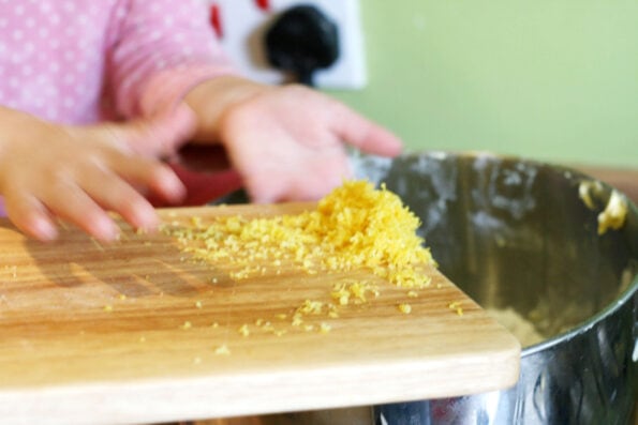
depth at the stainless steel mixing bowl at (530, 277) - 82.5 cm
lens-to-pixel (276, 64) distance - 98.2 cm
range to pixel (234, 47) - 99.4 cm
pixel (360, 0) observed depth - 95.0 cm
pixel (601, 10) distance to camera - 87.2 cm
